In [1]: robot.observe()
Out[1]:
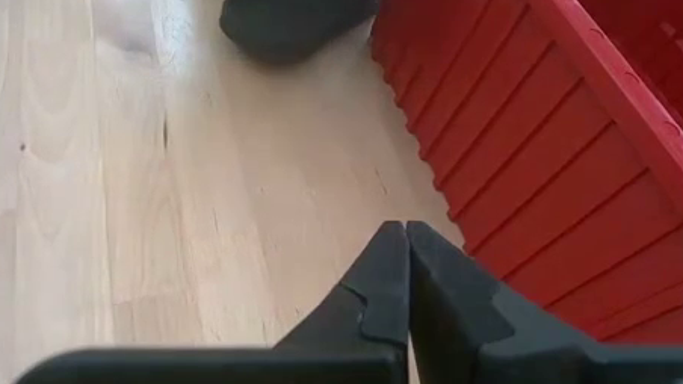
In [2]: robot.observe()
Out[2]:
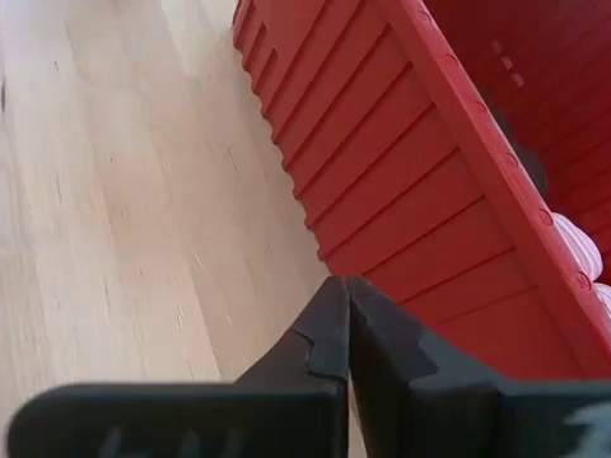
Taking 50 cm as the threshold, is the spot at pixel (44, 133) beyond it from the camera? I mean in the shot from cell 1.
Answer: No
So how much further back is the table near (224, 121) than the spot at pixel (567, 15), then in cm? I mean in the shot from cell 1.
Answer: Roughly 13.9 cm
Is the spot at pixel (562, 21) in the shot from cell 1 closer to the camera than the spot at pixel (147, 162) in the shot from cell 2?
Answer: Yes
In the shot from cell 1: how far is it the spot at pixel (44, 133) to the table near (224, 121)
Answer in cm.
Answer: Roughly 12.0 cm
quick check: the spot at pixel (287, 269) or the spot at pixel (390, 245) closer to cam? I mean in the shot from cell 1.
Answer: The spot at pixel (390, 245)
